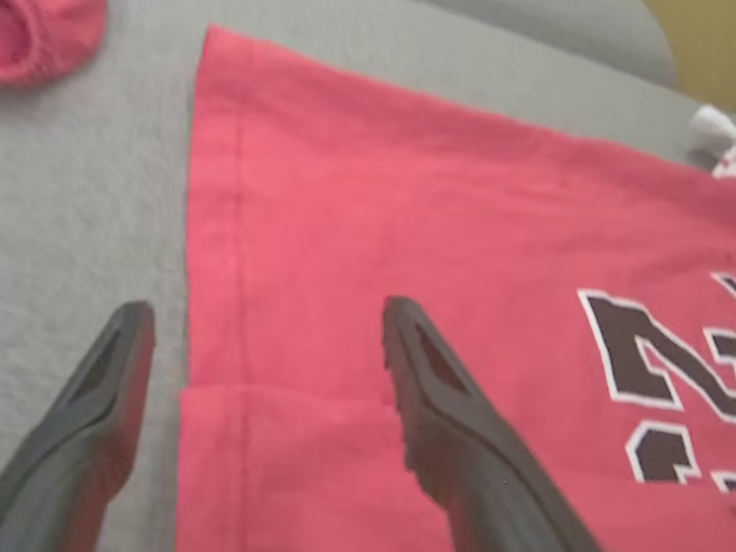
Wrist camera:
what is distance of point (691,227) to the camera -> It's roughly 297 mm from the lens.
Which has the lower depth value, point (412,343) or point (329,533)? -> Pretty sure it's point (412,343).
Could you figure out which of point (603,43) and point (691,45) is farther away? -> Point (691,45) is more distant.
Tell me the distance from the viewpoint to point (346,316). -> I'd say 183 mm.
what is distance of point (600,495) to the camera -> Somewhere near 171 mm.
